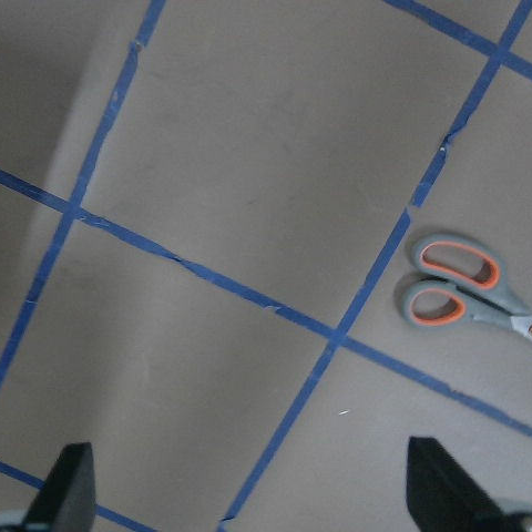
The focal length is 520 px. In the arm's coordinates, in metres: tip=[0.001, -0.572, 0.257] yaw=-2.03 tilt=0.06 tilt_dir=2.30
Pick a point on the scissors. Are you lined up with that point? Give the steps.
Scissors: pixel (480, 296)
Going straight down, the gripper lands at: (230, 285)
Gap right in the picture ≈ 0.196 m
Gap up in the picture ≈ -0.011 m
Picture right, in the arm's axes = (cos(yaw), sin(yaw)) = (cos(-2.03), sin(-2.03)) = (-0.443, -0.896)
Picture up, in the arm's axes = (-sin(yaw), cos(yaw)) = (0.896, -0.443)
Move = gap right × picture right + gap up × picture up = 0.196 × (-0.443, -0.896) + (-0.011) × (0.896, -0.443) = (-0.097, -0.171) m
New position = tip + move = (0.001, -0.572) + (-0.097, -0.171) = (-0.096, -0.743) m
Length of the move = √((-0.097)² + (-0.171)²) = 0.197 m
Lined up (within 0.02 m)? 0.197 ≥ 0.02, so no
